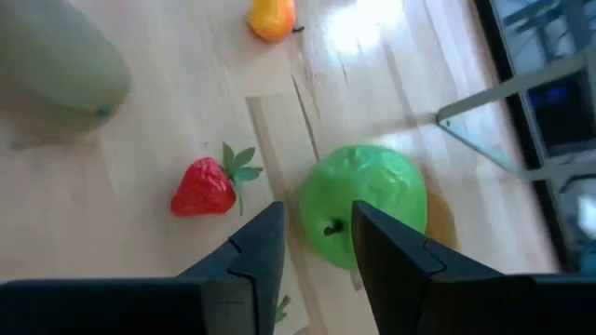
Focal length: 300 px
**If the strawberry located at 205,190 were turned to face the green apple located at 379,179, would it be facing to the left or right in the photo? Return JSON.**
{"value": "right"}

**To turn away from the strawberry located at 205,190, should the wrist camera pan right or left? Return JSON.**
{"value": "right"}

